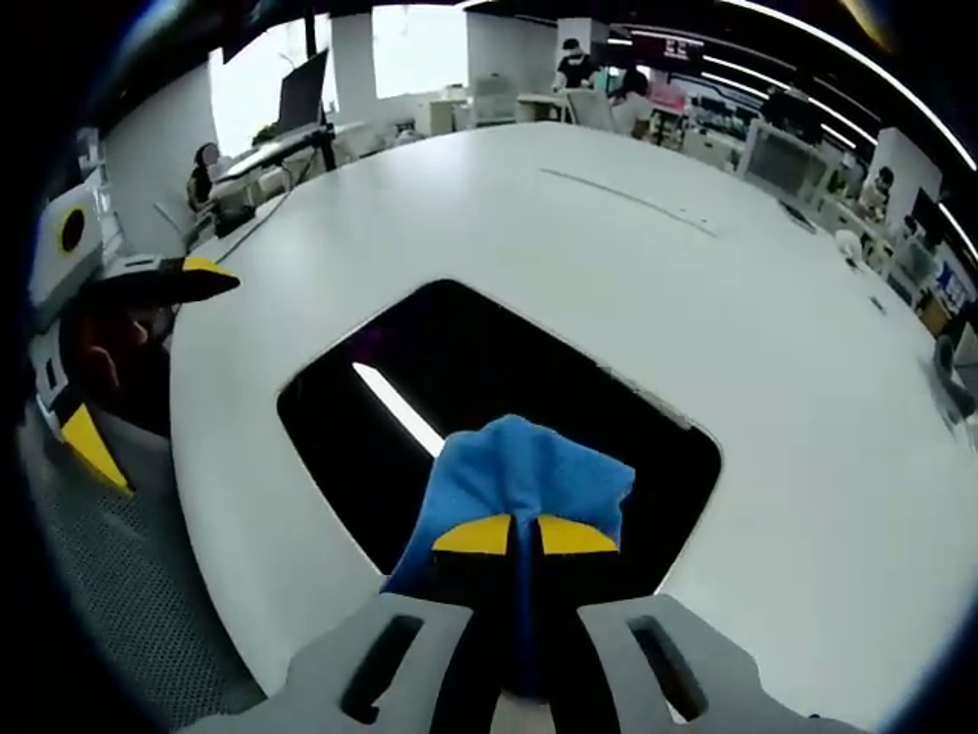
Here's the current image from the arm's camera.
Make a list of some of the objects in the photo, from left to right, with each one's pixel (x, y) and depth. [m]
1. black glass panel: [459, 358]; 0.187 m
2. gray office chair: [590, 109]; 1.405 m

